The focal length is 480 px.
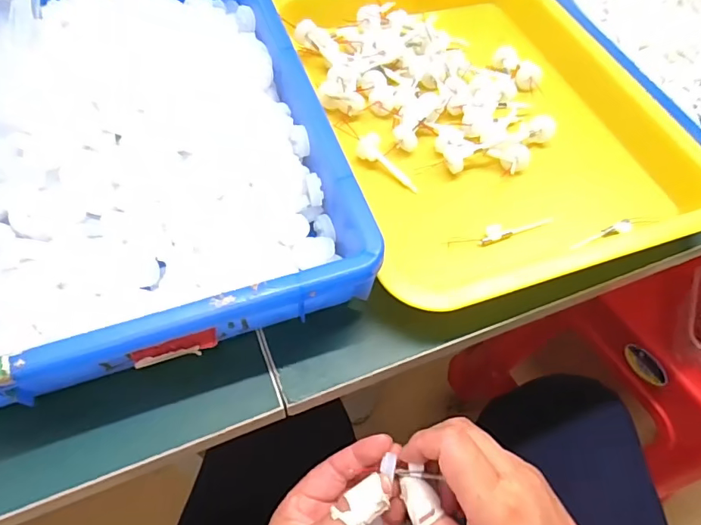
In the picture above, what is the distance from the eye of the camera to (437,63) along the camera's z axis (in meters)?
0.40

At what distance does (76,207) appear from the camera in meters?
0.30

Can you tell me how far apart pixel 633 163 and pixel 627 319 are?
30.2cm

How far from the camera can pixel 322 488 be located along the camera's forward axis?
313 mm

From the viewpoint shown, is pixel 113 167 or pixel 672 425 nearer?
pixel 113 167

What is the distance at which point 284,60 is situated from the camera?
0.34m

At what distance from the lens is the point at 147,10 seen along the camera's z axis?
0.39m

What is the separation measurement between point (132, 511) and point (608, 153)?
940 mm

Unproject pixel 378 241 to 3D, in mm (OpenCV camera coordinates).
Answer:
(15, -11, 260)

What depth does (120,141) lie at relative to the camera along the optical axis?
1.067ft

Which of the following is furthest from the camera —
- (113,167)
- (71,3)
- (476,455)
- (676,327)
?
(676,327)

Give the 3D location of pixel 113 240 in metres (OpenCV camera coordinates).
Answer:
(-0.147, -0.013, 0.300)

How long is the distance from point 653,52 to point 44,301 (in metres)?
0.52

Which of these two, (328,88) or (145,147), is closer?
(145,147)

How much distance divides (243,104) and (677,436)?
0.62 meters

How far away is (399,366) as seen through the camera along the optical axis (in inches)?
11.38

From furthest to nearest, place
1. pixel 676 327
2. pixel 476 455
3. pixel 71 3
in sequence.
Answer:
pixel 676 327
pixel 71 3
pixel 476 455

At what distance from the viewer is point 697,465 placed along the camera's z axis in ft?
1.91

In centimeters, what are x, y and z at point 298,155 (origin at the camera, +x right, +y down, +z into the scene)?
(-3.4, -7.1, 32.0)

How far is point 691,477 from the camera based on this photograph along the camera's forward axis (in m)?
0.60

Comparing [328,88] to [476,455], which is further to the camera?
[328,88]

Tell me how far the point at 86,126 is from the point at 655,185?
404 mm

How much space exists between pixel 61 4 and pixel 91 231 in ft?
0.66
